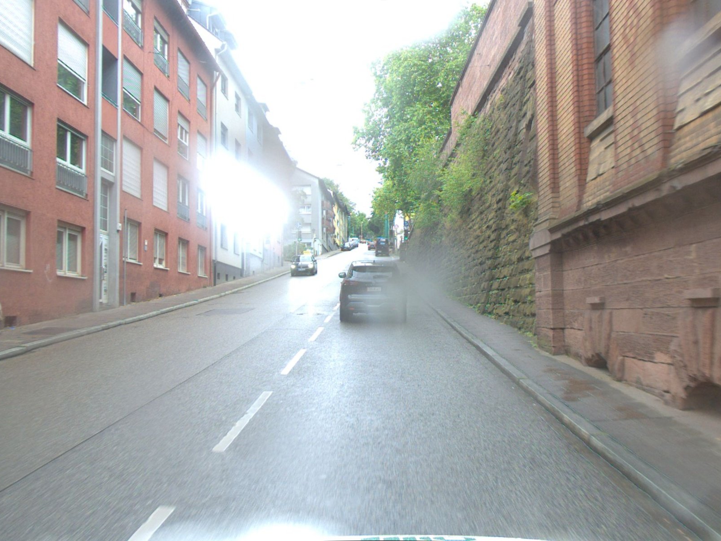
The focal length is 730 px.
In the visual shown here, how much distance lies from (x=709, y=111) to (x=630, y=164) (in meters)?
1.90

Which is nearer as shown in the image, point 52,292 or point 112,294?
point 52,292

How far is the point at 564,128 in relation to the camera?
1188 cm

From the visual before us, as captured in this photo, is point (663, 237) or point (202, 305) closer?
point (663, 237)

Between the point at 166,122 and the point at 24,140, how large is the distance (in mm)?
12454

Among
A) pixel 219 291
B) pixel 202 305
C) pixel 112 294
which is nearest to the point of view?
pixel 112 294

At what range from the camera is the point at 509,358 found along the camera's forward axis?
11.9 metres

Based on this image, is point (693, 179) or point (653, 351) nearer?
point (693, 179)

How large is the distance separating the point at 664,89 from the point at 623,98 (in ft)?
4.14

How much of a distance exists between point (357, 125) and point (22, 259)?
5021 centimetres

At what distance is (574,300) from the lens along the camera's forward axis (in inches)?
448

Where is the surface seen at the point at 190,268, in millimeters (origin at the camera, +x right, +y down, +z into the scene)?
(-8057, -72, 34837)

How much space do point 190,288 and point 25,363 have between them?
2113 cm

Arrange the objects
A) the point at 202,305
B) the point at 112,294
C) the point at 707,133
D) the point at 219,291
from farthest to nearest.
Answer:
the point at 219,291 → the point at 202,305 → the point at 112,294 → the point at 707,133

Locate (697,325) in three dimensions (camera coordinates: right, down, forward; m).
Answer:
(3.29, 0.51, 7.02)

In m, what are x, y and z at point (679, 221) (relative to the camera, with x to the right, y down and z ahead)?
(3.33, -0.49, 7.50)

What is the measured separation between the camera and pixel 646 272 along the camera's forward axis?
838cm

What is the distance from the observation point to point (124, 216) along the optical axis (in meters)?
25.8

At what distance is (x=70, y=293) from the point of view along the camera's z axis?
69.6 feet

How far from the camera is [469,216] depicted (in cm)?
2890

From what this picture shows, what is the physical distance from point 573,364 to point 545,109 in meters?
4.38

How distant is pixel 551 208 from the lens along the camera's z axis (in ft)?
40.5

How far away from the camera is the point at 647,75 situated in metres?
8.28
